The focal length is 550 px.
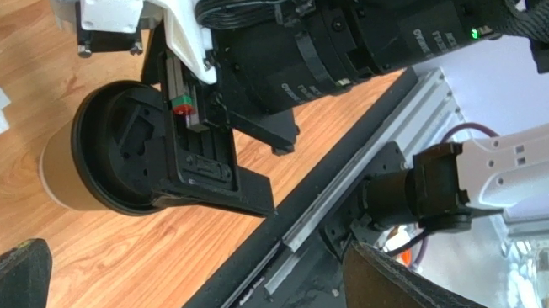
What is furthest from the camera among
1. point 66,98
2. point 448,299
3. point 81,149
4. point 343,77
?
point 66,98

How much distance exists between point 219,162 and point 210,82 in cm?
3.9

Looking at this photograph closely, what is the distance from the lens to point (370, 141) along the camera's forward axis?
711mm

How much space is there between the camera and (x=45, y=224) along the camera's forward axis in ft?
1.257

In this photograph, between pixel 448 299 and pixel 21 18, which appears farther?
pixel 21 18

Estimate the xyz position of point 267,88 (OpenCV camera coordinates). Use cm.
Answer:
(-0.4, -3.0, 25.8)

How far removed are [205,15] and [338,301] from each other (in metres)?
0.427

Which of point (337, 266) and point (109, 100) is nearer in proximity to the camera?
point (109, 100)

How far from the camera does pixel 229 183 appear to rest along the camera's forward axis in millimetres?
266

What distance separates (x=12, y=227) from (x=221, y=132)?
0.650ft

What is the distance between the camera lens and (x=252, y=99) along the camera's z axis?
0.264 metres

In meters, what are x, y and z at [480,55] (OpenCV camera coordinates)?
(0.296, -0.143, 0.857)

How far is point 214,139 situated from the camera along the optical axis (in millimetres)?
260

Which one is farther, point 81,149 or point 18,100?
point 18,100

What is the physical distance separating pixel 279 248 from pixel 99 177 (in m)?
0.272

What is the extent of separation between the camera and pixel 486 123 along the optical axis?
3.004ft

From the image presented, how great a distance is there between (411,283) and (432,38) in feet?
0.444

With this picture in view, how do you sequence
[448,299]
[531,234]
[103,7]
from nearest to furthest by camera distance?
[448,299], [103,7], [531,234]

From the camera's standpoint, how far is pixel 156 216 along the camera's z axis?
1.496 feet

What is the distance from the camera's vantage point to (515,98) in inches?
34.31

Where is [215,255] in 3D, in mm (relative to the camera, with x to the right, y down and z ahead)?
(-55, 93, 494)

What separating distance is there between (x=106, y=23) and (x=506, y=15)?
0.462 feet

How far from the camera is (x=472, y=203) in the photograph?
1.799ft
